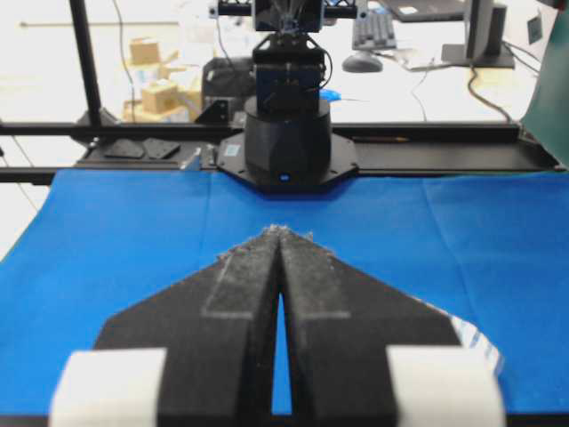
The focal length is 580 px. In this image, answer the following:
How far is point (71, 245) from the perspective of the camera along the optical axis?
2.148ft

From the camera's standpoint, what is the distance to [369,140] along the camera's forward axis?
0.923m

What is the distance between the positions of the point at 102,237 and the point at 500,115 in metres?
0.748

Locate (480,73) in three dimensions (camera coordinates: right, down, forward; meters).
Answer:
(0.436, -0.326, 1.263)

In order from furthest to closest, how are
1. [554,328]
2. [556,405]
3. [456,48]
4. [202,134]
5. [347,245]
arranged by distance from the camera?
1. [456,48]
2. [202,134]
3. [347,245]
4. [554,328]
5. [556,405]

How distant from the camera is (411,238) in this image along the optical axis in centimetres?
67.7

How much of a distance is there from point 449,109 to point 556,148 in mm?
255

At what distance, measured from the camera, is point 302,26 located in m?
0.685

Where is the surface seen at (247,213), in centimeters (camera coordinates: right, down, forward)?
(-4.2, -1.0, 72.1)

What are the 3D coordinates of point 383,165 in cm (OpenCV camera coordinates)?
(15.0, -8.4, 84.7)

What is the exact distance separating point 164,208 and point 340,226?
224mm

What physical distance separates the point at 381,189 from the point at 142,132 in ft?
1.316

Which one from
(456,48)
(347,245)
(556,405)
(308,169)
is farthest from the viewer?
(456,48)

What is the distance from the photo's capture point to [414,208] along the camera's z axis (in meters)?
0.738

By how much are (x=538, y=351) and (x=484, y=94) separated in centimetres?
74.6

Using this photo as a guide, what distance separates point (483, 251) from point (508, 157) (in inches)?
10.92

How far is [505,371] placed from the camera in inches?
19.66

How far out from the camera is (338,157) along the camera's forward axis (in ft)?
2.692

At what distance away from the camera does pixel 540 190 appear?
0.779 meters

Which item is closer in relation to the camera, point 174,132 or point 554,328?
point 554,328

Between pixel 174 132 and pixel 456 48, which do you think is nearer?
pixel 174 132

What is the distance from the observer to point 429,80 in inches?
47.92

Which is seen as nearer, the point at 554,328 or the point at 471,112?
the point at 554,328
